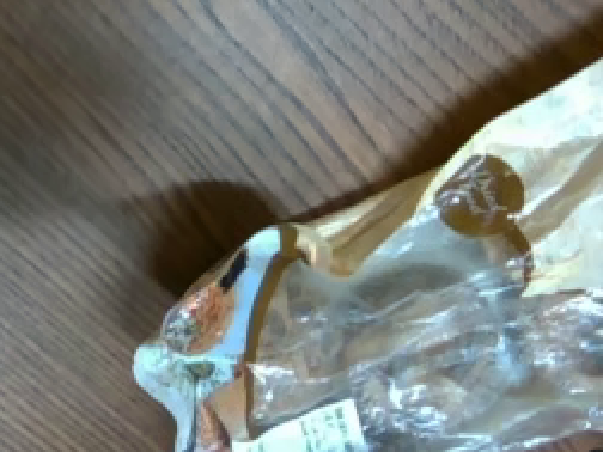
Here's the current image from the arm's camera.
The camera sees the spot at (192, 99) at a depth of 219 mm.
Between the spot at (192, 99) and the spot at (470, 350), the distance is 107 mm.
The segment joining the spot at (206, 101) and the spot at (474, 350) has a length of 105 mm.
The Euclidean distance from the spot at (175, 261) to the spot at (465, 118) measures 97 mm.
